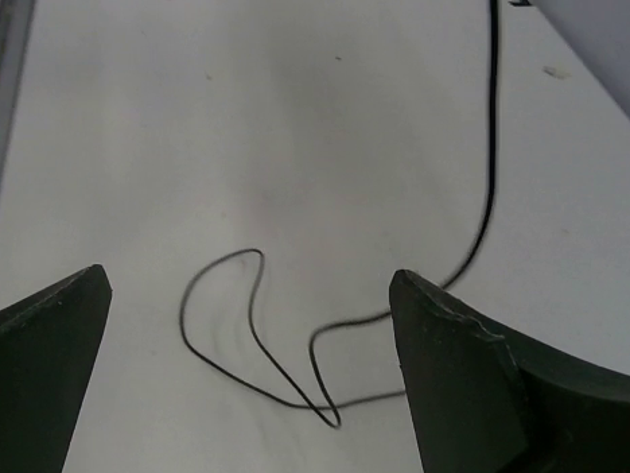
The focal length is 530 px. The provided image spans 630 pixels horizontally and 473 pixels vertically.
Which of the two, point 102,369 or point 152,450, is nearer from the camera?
point 152,450

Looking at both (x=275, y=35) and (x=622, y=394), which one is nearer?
(x=622, y=394)

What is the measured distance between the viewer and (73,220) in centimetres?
45.7

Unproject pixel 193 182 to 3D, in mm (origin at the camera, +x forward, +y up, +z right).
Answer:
(503, 52, -118)

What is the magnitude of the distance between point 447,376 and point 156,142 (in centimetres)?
47.7

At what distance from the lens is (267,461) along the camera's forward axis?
365mm

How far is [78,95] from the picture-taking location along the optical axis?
0.552 meters

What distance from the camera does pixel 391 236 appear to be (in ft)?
1.632

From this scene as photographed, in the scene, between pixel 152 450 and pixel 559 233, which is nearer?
pixel 152 450

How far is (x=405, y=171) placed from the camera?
0.551 meters

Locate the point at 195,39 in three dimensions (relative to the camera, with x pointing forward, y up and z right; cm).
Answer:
(63.9, 24.5, -14.8)

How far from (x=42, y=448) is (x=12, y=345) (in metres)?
0.027

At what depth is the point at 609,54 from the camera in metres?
0.682

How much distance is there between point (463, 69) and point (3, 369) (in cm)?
67.4

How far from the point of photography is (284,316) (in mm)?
433

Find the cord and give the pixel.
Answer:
(492, 95)

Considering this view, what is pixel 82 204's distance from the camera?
469 millimetres

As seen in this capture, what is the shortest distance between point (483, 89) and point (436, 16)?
0.519 ft
